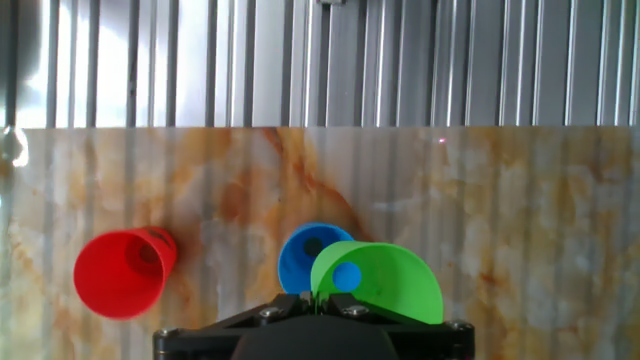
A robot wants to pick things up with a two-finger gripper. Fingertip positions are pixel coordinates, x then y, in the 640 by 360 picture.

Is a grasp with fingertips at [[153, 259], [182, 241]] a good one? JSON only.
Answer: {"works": true}

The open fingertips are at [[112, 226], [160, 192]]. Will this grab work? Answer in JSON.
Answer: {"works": false, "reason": "blocked"}

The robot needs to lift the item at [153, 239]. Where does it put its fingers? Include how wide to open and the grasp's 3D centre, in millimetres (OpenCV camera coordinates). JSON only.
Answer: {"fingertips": [[148, 249], [171, 230]], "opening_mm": 28, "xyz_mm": [-149, 59, 414]}

